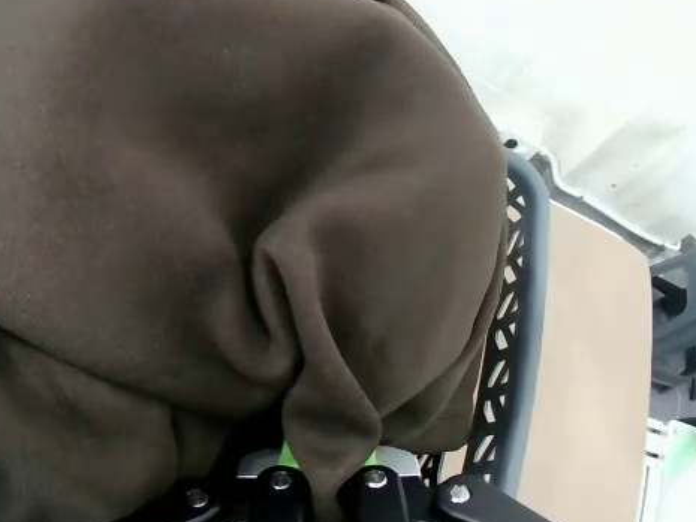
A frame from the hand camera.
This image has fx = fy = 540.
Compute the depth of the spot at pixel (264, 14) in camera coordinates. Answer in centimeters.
Roughly 8.9 centimeters from the viewpoint.
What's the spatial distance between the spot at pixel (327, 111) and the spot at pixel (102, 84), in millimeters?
About 42 millimeters.
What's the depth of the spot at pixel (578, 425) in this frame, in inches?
13.9 inches.
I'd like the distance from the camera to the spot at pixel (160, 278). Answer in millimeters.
It's about 90 millimeters away.
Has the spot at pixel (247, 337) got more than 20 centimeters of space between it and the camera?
nope
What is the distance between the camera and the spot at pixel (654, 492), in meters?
Roughly 0.520 meters.
